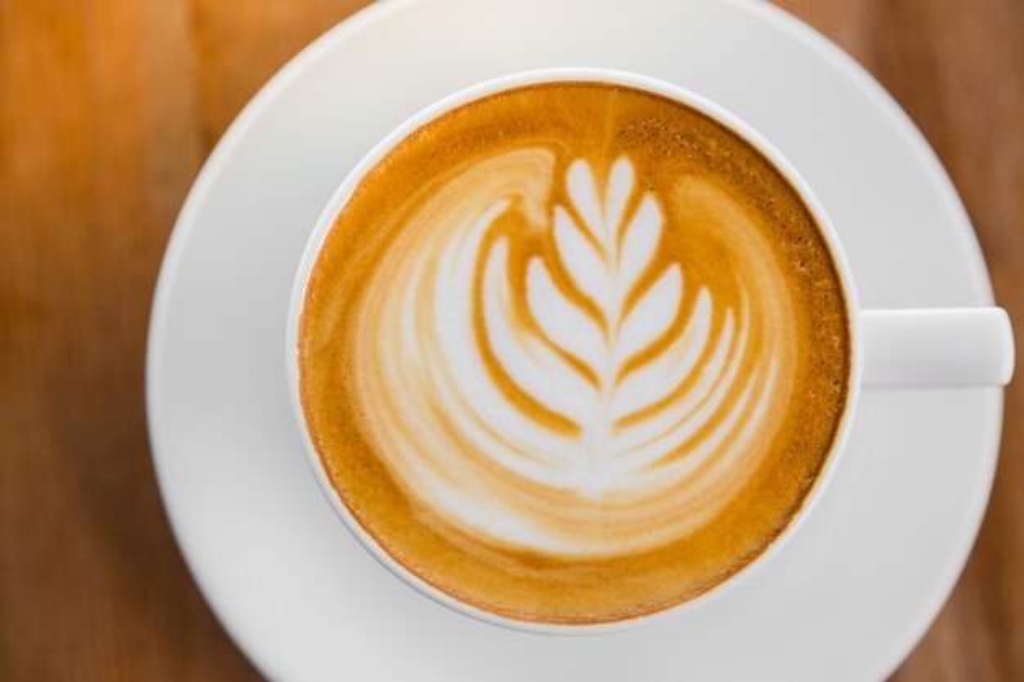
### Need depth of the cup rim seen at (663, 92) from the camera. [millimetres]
Roughly 296 mm.

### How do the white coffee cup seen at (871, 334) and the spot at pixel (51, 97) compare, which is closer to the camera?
The white coffee cup seen at (871, 334), I think.

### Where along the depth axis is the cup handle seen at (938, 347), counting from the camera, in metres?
Approximately 0.291 m.

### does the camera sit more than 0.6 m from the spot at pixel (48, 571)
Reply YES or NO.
NO

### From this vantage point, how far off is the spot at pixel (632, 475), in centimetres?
Close to 30.1 cm.

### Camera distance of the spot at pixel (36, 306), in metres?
About 0.350 m from the camera.

